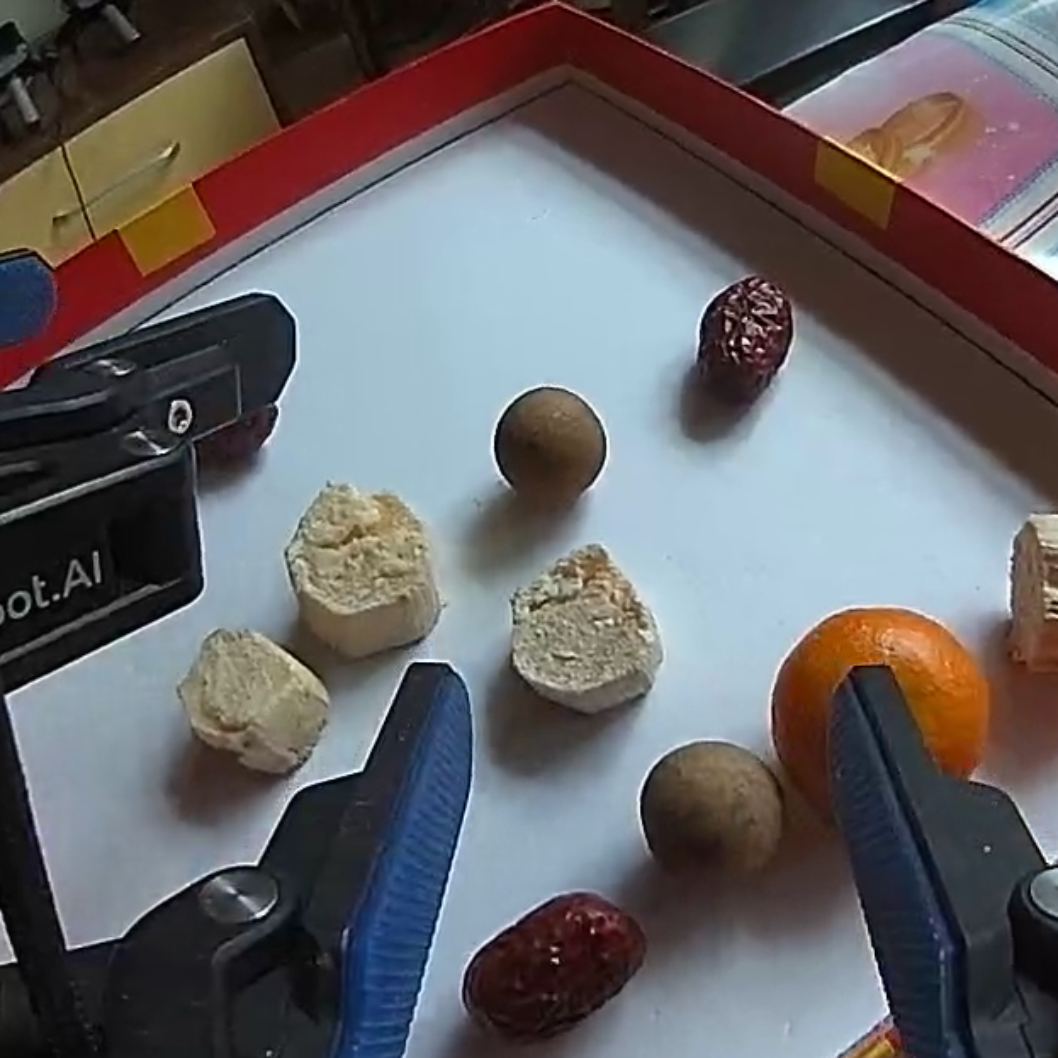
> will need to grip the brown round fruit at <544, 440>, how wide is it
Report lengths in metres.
approx. 0.021 metres
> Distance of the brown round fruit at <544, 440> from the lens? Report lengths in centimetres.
approx. 19.5 centimetres
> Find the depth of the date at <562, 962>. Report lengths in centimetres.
approx. 13.6 centimetres
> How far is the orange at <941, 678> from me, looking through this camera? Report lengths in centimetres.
approx. 14.7 centimetres
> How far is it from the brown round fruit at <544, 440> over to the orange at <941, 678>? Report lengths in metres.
approx. 0.086 metres
